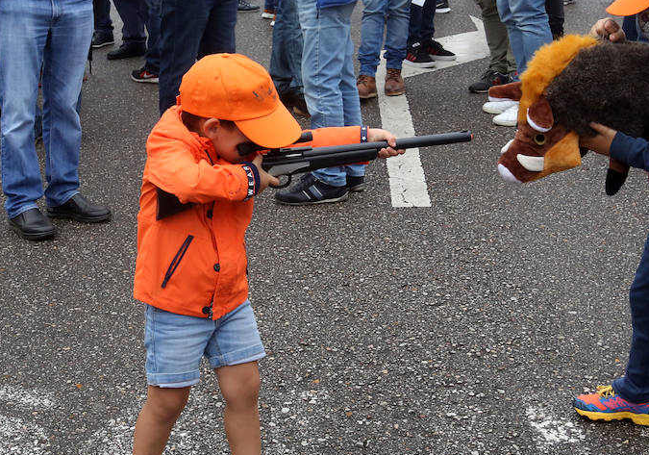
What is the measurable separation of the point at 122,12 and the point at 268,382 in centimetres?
595

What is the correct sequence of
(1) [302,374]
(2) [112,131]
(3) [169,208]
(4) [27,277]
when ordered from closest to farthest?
(3) [169,208]
(1) [302,374]
(4) [27,277]
(2) [112,131]

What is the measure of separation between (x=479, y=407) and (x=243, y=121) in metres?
1.54

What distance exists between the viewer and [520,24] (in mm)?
6864

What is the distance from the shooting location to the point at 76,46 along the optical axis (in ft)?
18.2

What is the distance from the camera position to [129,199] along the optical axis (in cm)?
598

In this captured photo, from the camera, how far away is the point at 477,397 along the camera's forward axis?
12.8 feet

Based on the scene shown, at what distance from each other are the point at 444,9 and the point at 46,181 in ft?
19.1

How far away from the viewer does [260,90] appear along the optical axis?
2.84 meters

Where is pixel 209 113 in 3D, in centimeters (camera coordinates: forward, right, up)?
(282, -30, 30)

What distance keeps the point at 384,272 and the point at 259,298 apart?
2.01 ft

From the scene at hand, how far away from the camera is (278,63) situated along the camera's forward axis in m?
7.73

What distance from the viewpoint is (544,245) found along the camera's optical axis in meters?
5.21

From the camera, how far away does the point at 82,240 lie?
5.40 meters

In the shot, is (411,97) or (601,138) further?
(411,97)

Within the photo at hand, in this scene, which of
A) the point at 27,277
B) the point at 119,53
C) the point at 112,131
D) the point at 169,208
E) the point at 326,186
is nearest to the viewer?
the point at 169,208

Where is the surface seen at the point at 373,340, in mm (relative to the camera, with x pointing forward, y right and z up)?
(4320, 193, -442)

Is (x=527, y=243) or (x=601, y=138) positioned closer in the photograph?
(x=601, y=138)

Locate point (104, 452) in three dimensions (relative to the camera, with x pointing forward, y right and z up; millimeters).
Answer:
(3580, -722, -733)

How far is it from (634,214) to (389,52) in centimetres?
272

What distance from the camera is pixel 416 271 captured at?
495 cm

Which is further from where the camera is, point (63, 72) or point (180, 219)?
point (63, 72)

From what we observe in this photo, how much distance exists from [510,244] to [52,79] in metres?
2.50
